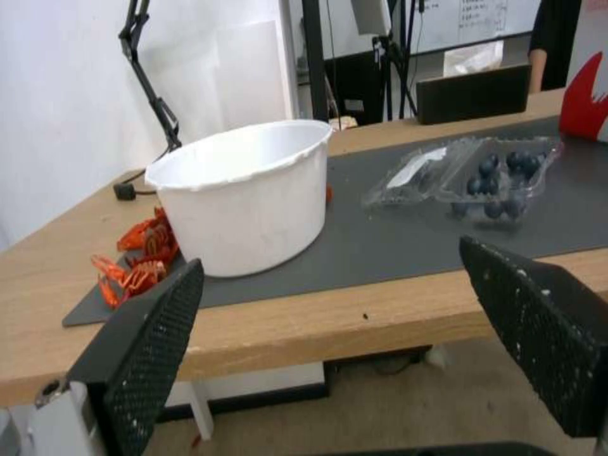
1. What's the distance from my viewpoint to the spot at pixel (247, 140)?
[A] 0.481 m [B] 0.948 m
A
2. What's the distance from my viewpoint to the spot at pixel (401, 375)?
[A] 0.653 m [B] 2.116 m [C] 1.176 m
C
3. What's the distance from my viewpoint to the spot at pixel (369, 339)?
[A] 0.250 m [B] 0.545 m
A
4. What's the distance from my viewpoint to the spot at pixel (67, 429)?
[A] 0.020 m [B] 0.011 m [C] 0.034 m [D] 0.059 m
D
5. What's the distance from my viewpoint to the spot at pixel (547, 220)?
[A] 0.325 m [B] 0.151 m
A
6. What's the distance from my viewpoint to the spot at pixel (574, 71)?
[A] 0.738 m [B] 0.485 m [C] 0.319 m
B
7. what depth is the spot at pixel (360, 194) at
[A] 0.464 m [B] 0.142 m [C] 0.256 m [D] 0.078 m
A
